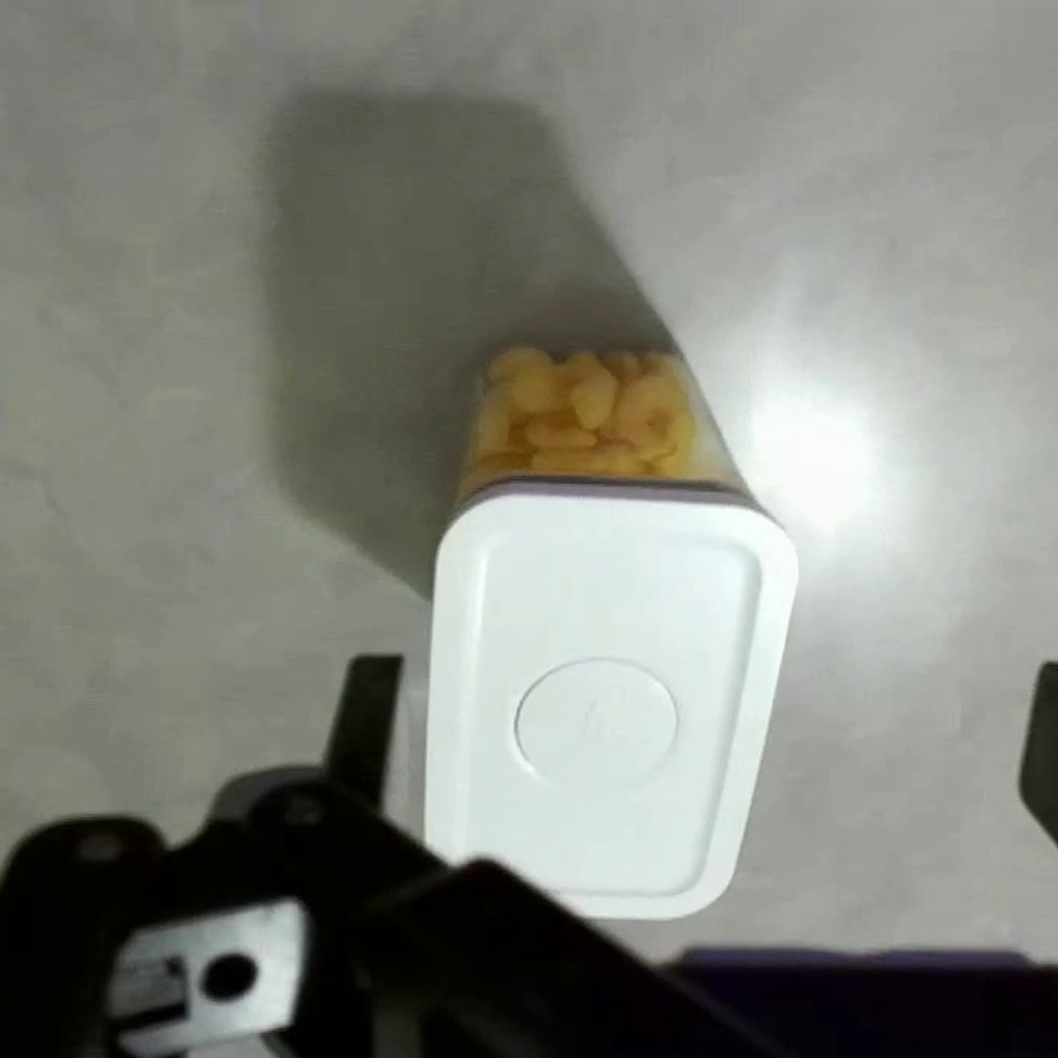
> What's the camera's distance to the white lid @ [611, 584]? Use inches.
Approximately 13.1 inches
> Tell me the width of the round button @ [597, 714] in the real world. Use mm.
Approximately 50 millimeters
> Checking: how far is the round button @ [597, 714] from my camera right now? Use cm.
Approximately 35.6 centimeters
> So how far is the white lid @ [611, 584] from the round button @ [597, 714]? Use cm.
Approximately 4.7 centimeters
